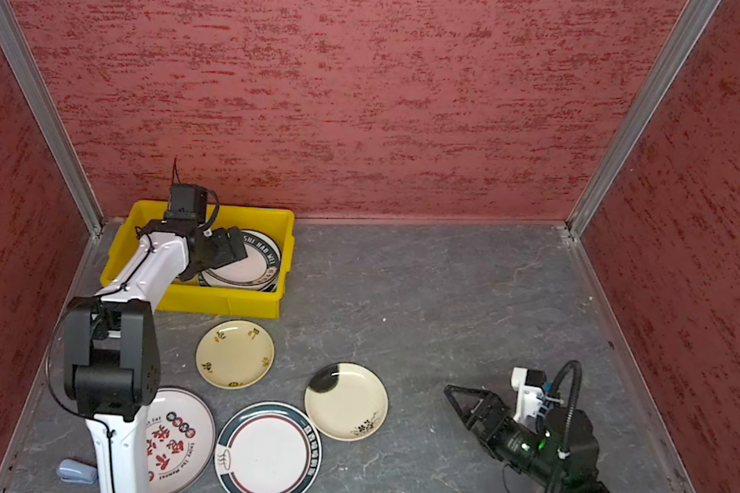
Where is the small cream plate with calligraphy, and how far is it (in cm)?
(234, 354), 99.4 cm
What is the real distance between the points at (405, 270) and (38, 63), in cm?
86.4
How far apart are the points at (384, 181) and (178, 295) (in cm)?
54.5
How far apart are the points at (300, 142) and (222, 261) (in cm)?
34.2
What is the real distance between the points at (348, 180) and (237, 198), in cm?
27.9
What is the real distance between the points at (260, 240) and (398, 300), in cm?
33.6
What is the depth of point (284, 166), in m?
1.150
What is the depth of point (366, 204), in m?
1.246
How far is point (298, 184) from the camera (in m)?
1.193
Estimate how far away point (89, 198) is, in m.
1.214
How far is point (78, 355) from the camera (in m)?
0.573
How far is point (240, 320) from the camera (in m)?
1.053
